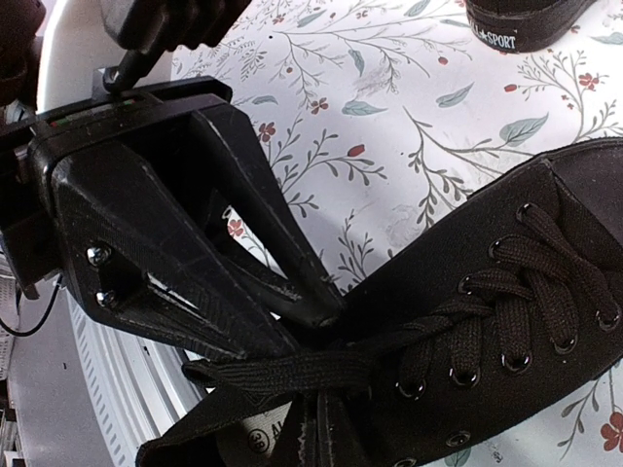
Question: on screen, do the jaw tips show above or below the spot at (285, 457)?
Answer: Above

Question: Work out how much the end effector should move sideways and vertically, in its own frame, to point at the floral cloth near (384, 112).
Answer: Right 4.3 centimetres / up 7.2 centimetres

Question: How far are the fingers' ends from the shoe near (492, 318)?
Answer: 5.8 centimetres

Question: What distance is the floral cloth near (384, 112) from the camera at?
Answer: 19.1 centimetres

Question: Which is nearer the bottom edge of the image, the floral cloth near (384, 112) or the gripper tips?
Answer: The gripper tips

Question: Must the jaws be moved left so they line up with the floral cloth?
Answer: No

